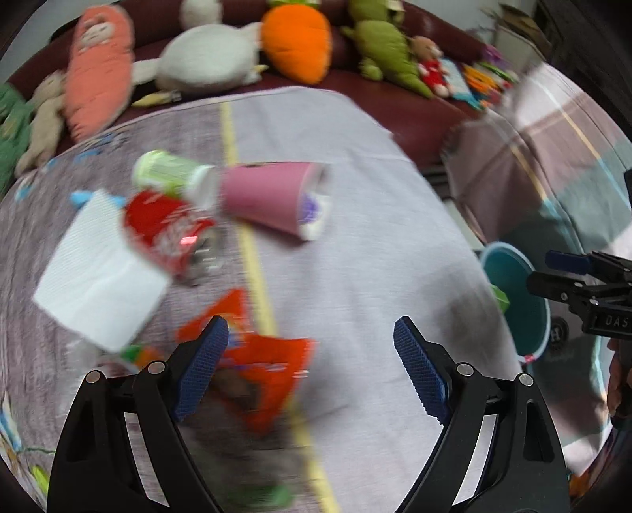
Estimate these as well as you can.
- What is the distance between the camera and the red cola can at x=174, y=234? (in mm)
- 165 mm
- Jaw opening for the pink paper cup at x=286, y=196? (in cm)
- 5.7 cm
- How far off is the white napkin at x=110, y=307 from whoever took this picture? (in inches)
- 6.6 in
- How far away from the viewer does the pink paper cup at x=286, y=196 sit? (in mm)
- 185 mm
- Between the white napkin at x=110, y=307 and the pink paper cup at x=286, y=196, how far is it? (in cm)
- 19.5 cm
